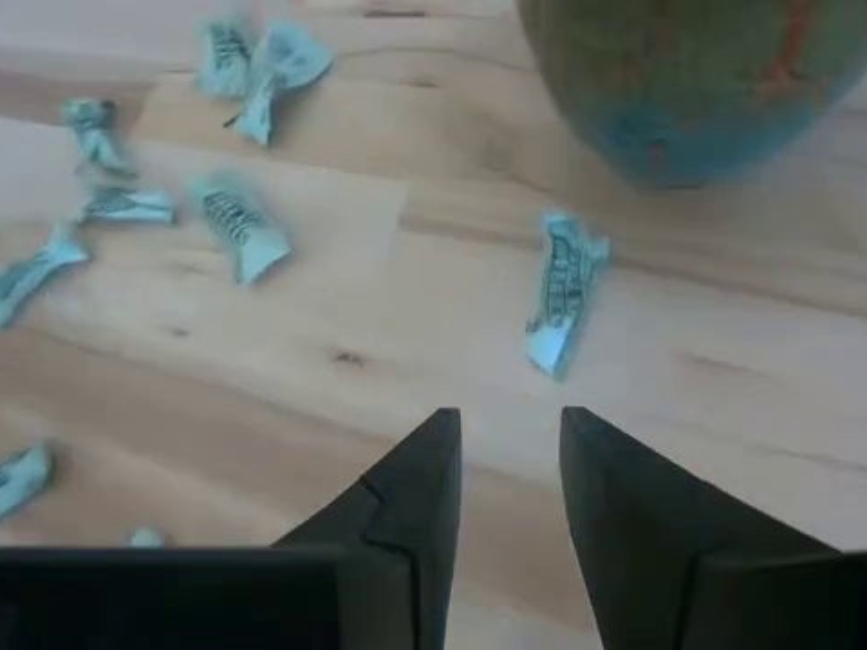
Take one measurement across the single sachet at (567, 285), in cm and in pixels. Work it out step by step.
Physical size ≈ 5.2 cm
Edges: (555, 375), (577, 222)
Apparent size = √((577 − 555)² + (375 − 222)²) = 155 px
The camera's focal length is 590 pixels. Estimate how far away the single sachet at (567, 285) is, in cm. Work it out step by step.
Distance = focal length × physical size ÷ apparent size = 590 × 5.2 ÷ 155 = 19.8 cm
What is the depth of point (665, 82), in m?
0.133
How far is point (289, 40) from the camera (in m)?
0.257
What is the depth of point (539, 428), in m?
0.188
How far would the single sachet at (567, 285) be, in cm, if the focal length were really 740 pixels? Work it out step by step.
Distance = focal length × physical size ÷ apparent size = 740 × 5.2 ÷ 155 = 24.8 cm
